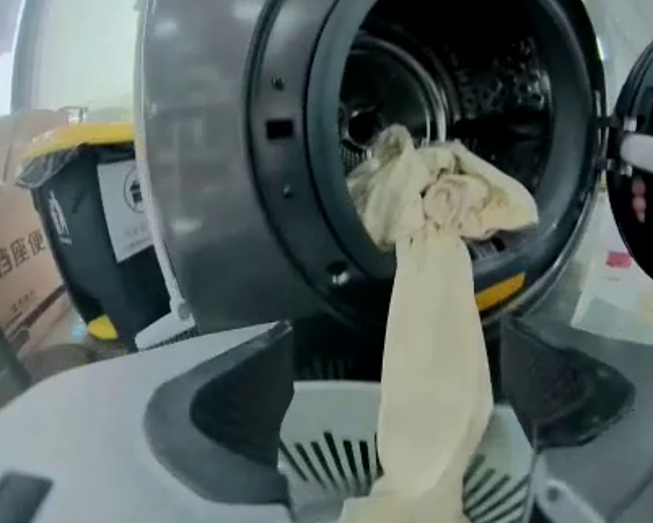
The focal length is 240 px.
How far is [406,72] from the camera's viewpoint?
505 millimetres

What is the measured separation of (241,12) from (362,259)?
0.611 ft

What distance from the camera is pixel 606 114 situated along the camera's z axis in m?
0.16

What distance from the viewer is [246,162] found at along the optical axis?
0.14 meters

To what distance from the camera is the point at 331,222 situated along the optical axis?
176mm

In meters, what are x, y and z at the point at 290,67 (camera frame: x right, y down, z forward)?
(-0.029, -0.118, 0.126)

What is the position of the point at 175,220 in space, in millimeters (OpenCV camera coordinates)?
(-96, -21, 150)

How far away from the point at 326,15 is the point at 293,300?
0.20 meters

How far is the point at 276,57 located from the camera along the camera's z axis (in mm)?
122

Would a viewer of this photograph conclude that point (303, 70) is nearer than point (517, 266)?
Yes

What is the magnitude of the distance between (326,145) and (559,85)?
383mm

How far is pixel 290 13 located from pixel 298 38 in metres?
0.02

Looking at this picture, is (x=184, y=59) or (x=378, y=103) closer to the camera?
(x=184, y=59)

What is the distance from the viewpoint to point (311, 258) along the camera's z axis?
0.19 meters

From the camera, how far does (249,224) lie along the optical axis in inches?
6.21

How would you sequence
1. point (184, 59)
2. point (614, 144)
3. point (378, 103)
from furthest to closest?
point (378, 103) > point (614, 144) > point (184, 59)

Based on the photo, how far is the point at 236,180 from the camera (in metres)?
0.14

